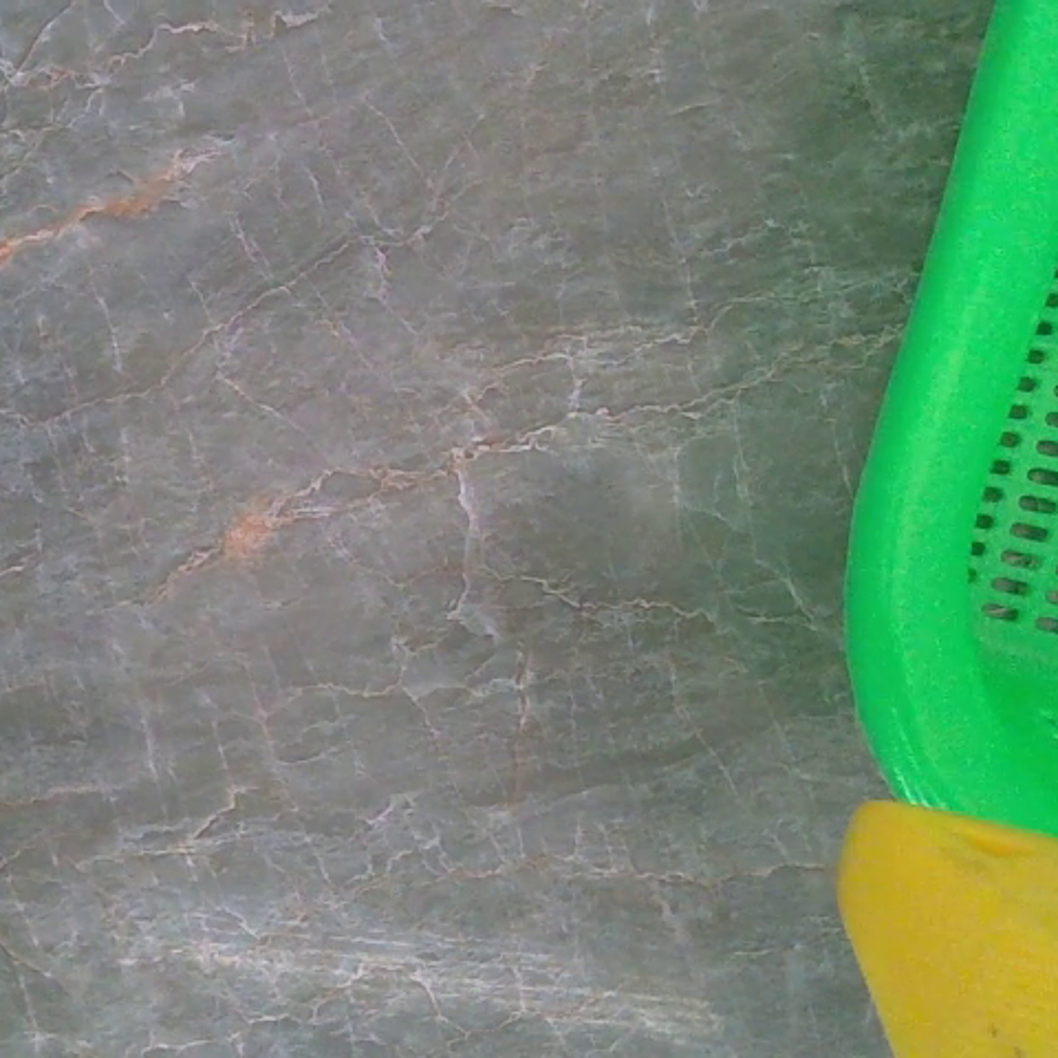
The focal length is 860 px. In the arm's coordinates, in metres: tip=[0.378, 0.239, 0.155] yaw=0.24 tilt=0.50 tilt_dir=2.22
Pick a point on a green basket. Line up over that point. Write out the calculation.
Green basket: pixel (970, 726)
Where the gripper would land: (514, 656)
Offset right in the picture: about 0.073 m
Offset up in the picture: about 0.006 m, after correcting for the viewing angle (in raw pixels, the point is below the landing spot)
Picture right, in the arm's axes = (cos(yaw), sin(yaw)) = (cos(0.24), sin(0.24)) = (0.971, 0.238)
Picture up, in the arm's axes = (-sin(yaw), cos(yaw)) = (-0.238, 0.971)
Move = offset right * picture right + offset up * picture up = 0.073 * (0.971, 0.238) + 0.006 * (-0.238, 0.971) = (0.069, 0.023) m
Goal = tip + move = (0.378, 0.239) + (0.069, 0.023) = (0.447, 0.262) m
Distance to move = sqrt(0.069^2 + 0.023^2) = 0.073 m
Lined up already (within 0.02 m)? 0.073 >= 0.02, so no
